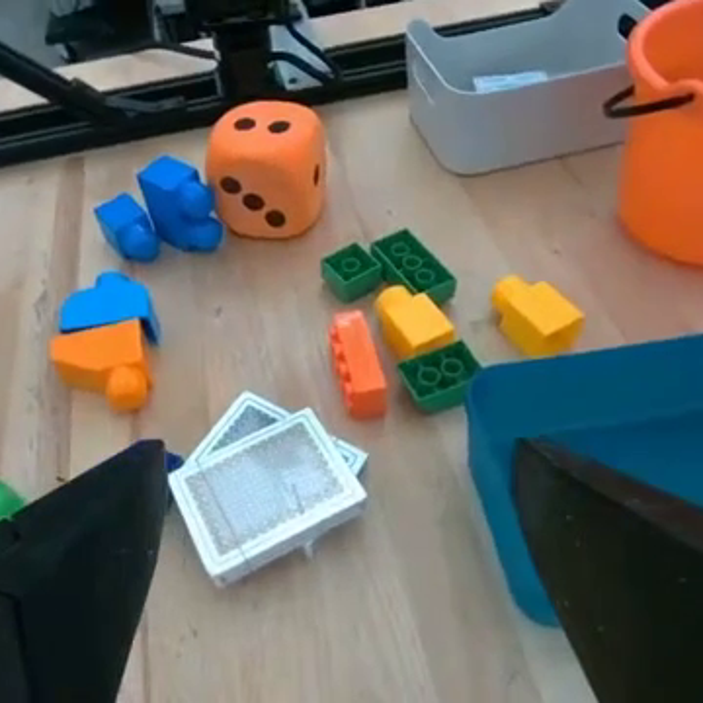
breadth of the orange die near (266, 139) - 9.3 centimetres
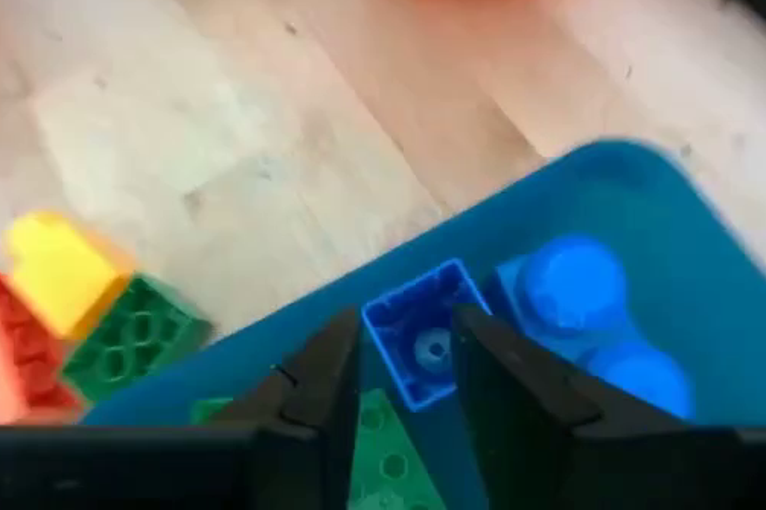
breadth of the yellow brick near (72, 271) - 3.3 centimetres
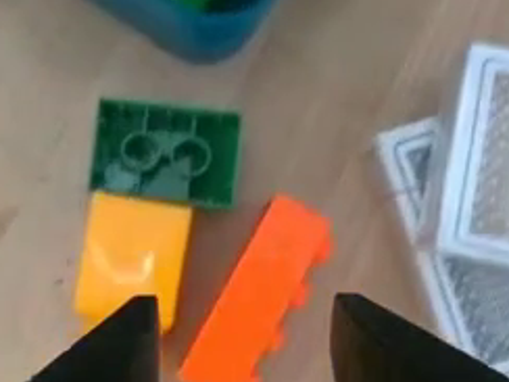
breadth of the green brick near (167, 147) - 3.1 centimetres
